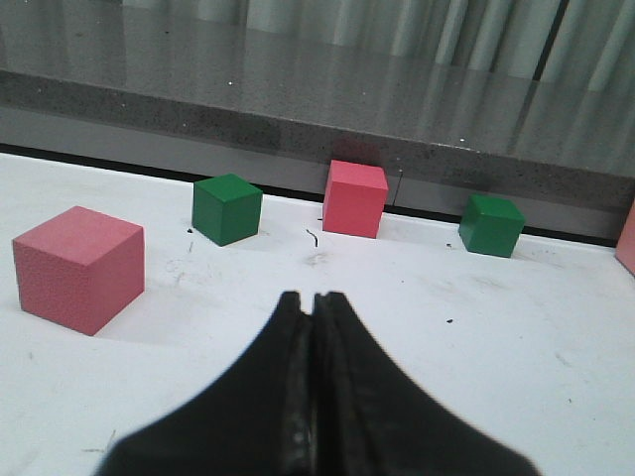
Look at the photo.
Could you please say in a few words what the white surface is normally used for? Placing objects on
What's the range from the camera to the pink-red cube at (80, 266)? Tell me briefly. Depth: 31.1 cm.
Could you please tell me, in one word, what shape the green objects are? Cube
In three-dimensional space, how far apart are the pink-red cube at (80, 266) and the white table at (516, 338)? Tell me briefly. Just about 34.1 cm.
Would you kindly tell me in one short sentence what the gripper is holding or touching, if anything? The gripper does not appear to be holding anything.
